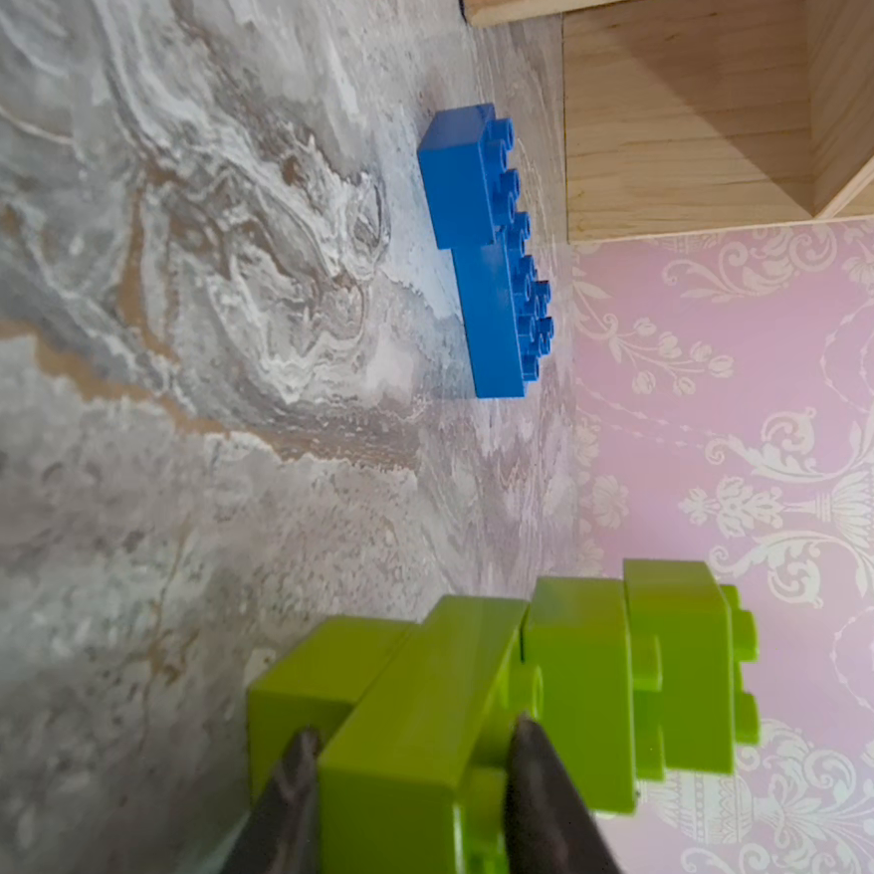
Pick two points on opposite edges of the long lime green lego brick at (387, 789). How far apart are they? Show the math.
Physical size: about 2.3 cm
Endpoints: (321, 789), (504, 789)
Apparent size = 504 - 321 = 183 px
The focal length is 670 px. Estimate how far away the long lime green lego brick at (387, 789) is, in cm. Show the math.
Distance = focal length * physical size / apparent size = 670 * 2.3 / 183 = 8.4 cm
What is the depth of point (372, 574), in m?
0.160
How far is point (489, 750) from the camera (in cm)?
9.1
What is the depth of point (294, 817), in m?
0.076
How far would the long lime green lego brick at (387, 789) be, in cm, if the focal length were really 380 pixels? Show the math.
Distance = focal length * physical size / apparent size = 380 * 2.3 / 183 = 4.8 cm
